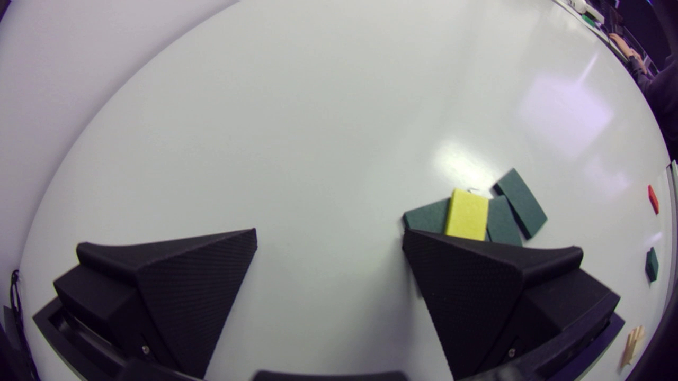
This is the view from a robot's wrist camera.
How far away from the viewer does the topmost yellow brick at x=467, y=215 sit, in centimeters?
about 10.4 centimeters
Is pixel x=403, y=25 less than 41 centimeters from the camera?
yep
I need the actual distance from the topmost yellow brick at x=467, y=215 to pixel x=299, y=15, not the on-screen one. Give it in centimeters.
about 27.2 centimeters
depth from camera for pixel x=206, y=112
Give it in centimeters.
about 17.7 centimeters
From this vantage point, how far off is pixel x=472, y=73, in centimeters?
about 16.9 centimeters
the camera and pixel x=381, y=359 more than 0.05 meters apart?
yep
